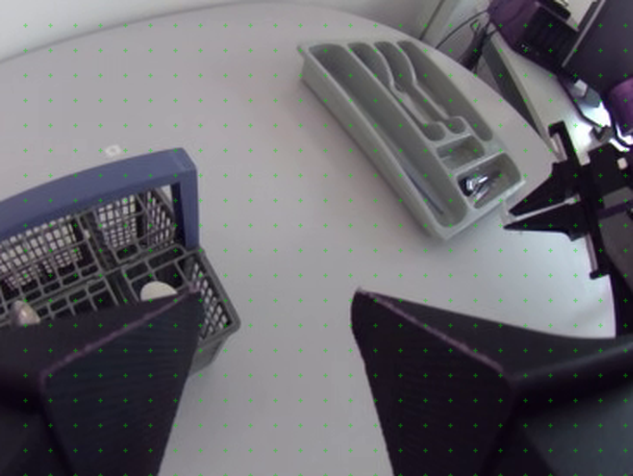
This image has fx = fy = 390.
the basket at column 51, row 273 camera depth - 22.3 cm
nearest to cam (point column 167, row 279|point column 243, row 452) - point column 167, row 279
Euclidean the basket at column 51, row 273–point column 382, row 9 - 113.8 cm
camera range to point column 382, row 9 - 102.8 cm
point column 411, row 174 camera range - 55.5 cm
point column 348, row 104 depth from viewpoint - 51.4 cm
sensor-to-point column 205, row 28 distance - 58.7 cm
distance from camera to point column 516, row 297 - 51.3 cm
